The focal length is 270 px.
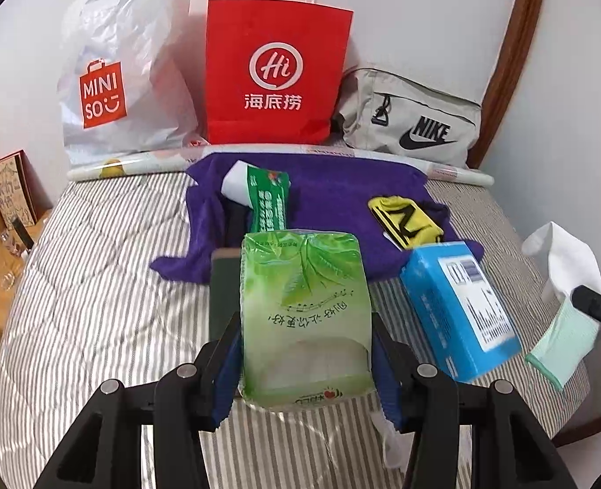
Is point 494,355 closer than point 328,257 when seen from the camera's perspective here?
No

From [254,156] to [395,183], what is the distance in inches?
9.27

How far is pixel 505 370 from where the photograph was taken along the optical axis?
0.243 meters

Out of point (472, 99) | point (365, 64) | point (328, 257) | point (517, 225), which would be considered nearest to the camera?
point (328, 257)

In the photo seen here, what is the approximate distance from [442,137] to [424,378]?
0.537m

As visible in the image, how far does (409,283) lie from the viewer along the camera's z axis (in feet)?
0.973

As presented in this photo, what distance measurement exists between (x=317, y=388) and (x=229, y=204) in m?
0.289

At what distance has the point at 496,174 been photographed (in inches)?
24.30

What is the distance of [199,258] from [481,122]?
79.9 centimetres

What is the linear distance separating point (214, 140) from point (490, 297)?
0.489 m

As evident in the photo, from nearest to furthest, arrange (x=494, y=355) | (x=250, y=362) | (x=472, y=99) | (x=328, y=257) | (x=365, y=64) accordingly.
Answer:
(x=250, y=362) → (x=328, y=257) → (x=494, y=355) → (x=365, y=64) → (x=472, y=99)

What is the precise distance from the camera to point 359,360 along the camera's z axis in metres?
0.100

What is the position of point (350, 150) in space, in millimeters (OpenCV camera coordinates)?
(87, -164, 446)

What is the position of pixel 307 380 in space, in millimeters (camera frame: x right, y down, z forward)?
(3, 51, 93)

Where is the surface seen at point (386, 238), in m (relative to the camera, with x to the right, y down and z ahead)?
(0.118, -0.009, 0.358)

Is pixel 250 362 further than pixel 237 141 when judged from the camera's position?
No

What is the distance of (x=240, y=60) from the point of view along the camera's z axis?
1.137ft

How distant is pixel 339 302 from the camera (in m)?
0.110

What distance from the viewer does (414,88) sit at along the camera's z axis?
16.91 inches

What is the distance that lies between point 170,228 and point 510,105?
0.858 meters

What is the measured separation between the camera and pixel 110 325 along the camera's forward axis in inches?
8.78

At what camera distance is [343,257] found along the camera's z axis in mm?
121

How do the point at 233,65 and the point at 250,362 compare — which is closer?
the point at 250,362
